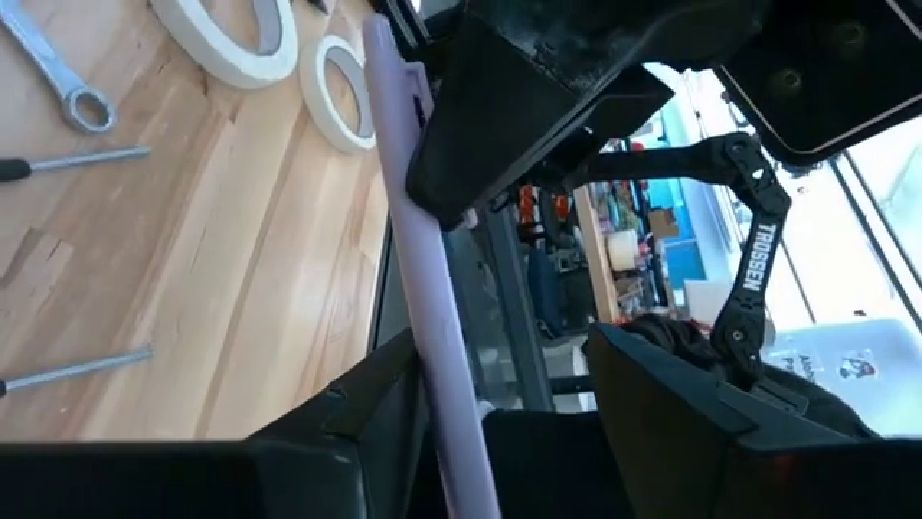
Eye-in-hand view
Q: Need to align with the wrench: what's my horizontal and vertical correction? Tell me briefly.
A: The offset is 18.8 cm to the left and 5.6 cm up.
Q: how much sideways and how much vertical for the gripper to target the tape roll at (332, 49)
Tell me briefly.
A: Move the gripper 12.9 cm to the left and 9.4 cm up.
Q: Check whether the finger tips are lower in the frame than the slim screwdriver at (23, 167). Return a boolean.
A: True.
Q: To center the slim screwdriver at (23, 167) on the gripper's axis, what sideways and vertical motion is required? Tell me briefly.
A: Correction is 18.9 cm to the left and 2.8 cm up.
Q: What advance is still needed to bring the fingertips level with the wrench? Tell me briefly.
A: 12.8 cm ahead.
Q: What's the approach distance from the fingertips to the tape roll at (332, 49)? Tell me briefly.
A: 35.4 cm.
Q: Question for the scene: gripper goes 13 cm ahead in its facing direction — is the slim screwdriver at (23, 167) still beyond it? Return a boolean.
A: false
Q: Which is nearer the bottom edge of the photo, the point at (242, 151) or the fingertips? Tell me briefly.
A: The fingertips are nearer the bottom of the photo than the point at (242, 151).
